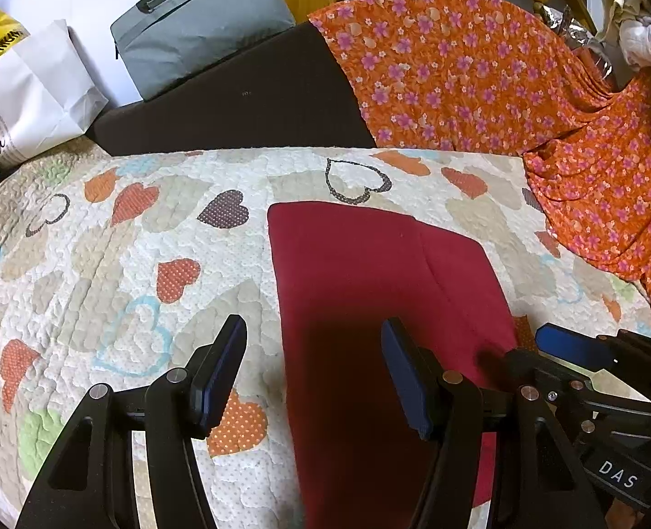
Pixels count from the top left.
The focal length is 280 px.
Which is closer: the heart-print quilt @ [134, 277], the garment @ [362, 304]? It's the garment.
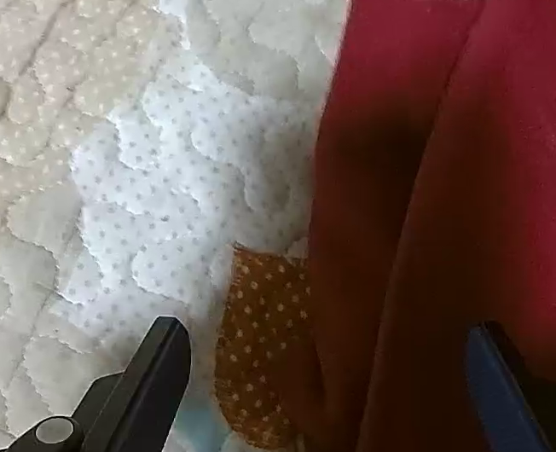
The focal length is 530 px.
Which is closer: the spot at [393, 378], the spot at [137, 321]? It's the spot at [393, 378].
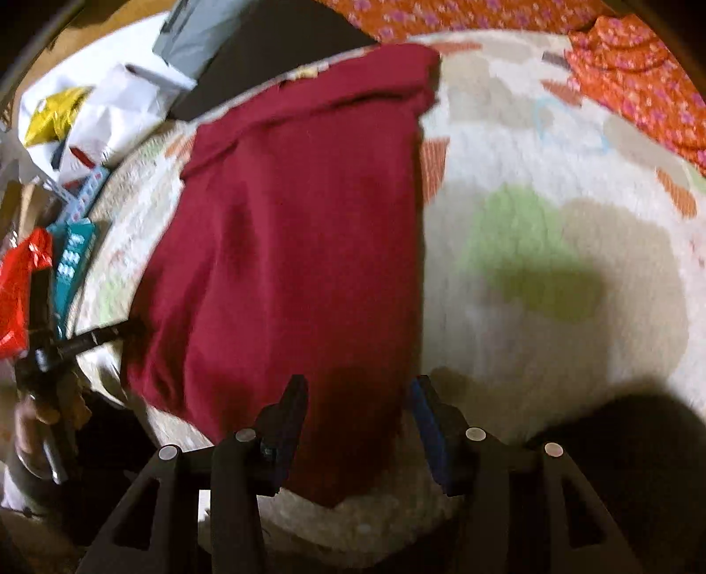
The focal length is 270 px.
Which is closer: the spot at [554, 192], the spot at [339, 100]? It's the spot at [554, 192].
